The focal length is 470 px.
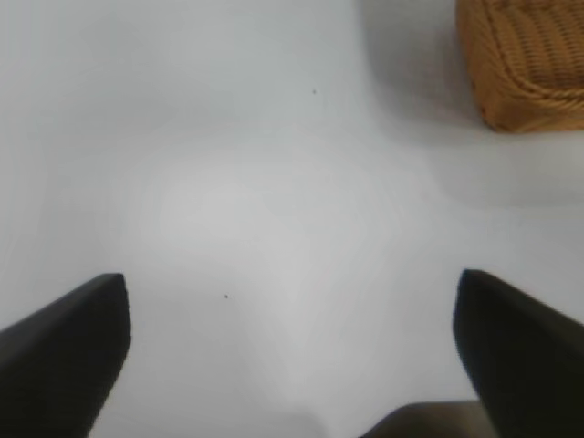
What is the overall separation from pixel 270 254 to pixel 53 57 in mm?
261

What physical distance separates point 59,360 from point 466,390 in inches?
12.16

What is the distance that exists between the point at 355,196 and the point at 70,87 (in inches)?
10.19

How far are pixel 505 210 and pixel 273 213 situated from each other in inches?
7.53

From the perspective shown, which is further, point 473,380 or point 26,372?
point 473,380

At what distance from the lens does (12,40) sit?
41.9 cm

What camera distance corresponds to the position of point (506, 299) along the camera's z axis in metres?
0.10

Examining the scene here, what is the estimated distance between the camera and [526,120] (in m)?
0.37

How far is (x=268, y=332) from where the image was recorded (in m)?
0.34

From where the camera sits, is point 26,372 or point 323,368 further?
point 323,368

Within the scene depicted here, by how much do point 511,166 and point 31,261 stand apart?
0.39 meters

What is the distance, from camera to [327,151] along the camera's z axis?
399 mm

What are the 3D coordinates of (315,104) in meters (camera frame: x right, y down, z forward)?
(0.015, -0.090, 0.416)

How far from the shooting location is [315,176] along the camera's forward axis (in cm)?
38.9

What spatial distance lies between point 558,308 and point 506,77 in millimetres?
178

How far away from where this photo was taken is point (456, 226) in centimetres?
38.0

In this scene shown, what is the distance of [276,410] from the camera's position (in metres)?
0.32

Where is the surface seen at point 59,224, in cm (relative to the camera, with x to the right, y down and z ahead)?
(-17.9, 1.4, 35.7)

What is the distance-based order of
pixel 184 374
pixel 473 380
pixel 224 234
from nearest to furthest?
pixel 473 380 < pixel 184 374 < pixel 224 234

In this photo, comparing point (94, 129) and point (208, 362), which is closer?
point (208, 362)

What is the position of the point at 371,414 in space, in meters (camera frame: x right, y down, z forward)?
(0.050, 0.141, 0.321)

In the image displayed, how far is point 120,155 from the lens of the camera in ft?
1.26

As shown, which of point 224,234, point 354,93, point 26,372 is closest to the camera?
point 26,372
